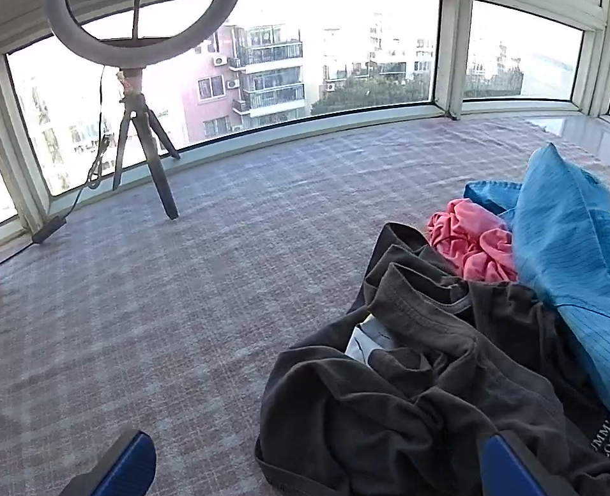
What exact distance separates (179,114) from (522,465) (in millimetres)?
710

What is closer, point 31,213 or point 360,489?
point 360,489

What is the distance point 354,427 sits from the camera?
226 millimetres

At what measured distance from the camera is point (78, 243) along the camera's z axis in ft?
1.695

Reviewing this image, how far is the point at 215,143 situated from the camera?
0.708 m

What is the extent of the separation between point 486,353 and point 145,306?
33.8cm

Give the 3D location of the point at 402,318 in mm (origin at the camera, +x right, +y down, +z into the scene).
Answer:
(71, 50, 276)

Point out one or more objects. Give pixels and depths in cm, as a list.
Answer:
- bunched pink garment (470, 240): 39.2 cm
- crumpled dark grey garment (399, 403): 21.2 cm

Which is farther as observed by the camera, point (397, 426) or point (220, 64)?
point (220, 64)

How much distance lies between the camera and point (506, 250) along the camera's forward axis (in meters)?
0.357

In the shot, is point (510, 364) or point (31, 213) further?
point (31, 213)

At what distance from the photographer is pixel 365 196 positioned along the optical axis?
1.832 ft

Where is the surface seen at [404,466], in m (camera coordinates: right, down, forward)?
(0.058, 0.126, 0.198)

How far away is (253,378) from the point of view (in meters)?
0.323

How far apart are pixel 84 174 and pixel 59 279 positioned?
0.811 feet

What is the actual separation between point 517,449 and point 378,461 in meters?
0.149

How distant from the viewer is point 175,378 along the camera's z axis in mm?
324

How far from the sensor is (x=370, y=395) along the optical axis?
0.735 ft
